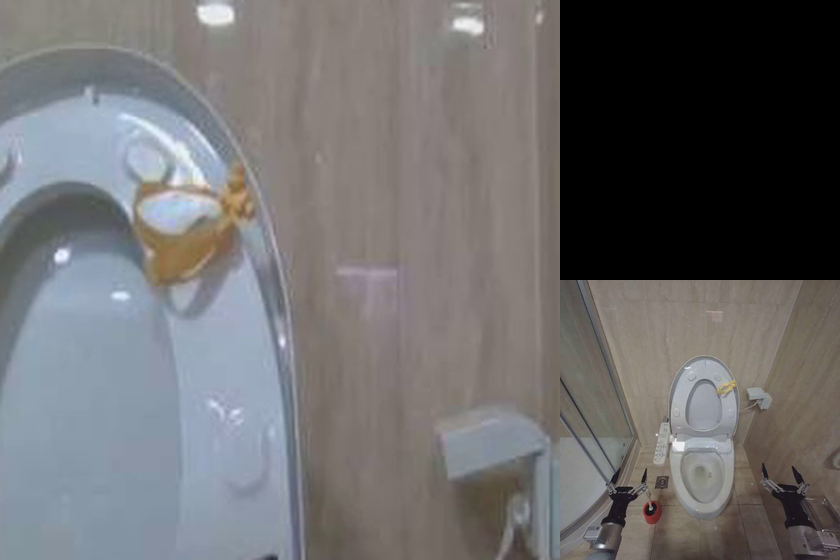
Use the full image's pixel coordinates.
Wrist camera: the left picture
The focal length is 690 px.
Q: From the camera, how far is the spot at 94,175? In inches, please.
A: Estimated at 24.8 in.
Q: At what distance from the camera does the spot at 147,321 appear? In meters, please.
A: The depth is 0.623 m.
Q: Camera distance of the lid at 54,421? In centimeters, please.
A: Depth: 61.3 cm.
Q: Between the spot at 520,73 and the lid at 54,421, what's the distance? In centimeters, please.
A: roughly 63.3 cm
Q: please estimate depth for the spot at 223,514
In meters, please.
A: About 0.514 m.
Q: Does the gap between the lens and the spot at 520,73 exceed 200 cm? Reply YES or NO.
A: NO.
